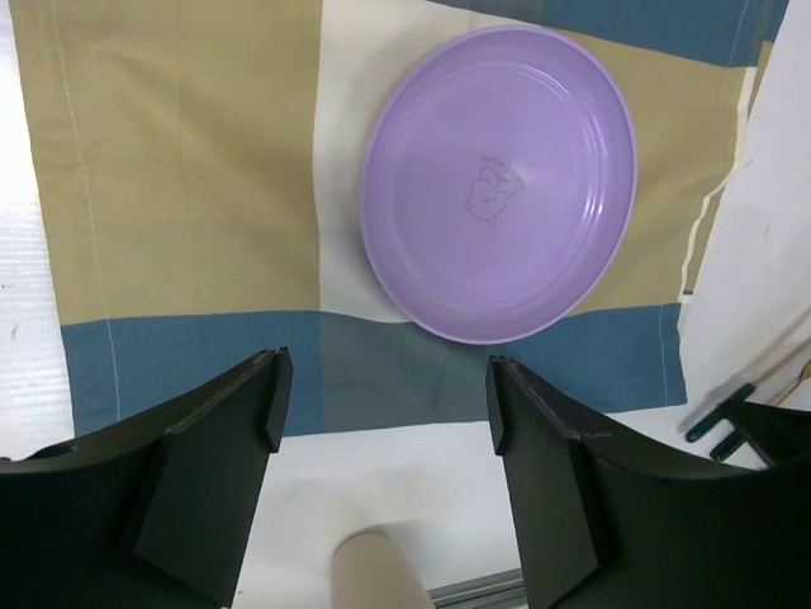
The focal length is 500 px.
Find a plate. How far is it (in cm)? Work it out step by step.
Location: (497, 184)
Edge pixels: (425, 328), (570, 39)
Apparent span = √((570 - 425)² + (328 - 39)²) = 323 px
Actual span ≈ 19.7 cm
Distance = focal length · actual span / apparent span = 500 · 19.7 / 323 = 30.5 cm
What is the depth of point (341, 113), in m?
0.288
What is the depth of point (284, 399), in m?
0.153
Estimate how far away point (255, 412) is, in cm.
12.8
